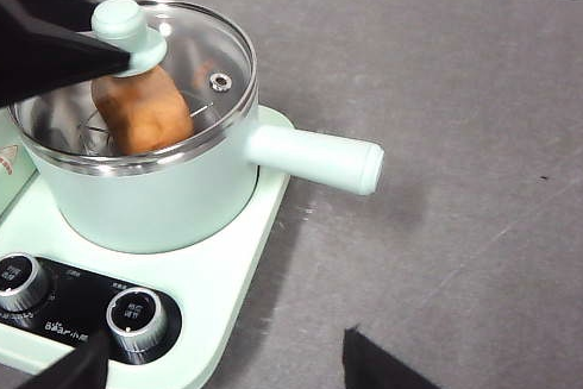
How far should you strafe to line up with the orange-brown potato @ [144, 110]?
Around 49 millimetres left.
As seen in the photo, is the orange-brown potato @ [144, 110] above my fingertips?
Yes.
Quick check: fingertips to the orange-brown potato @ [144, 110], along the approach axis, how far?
Around 232 millimetres to go.
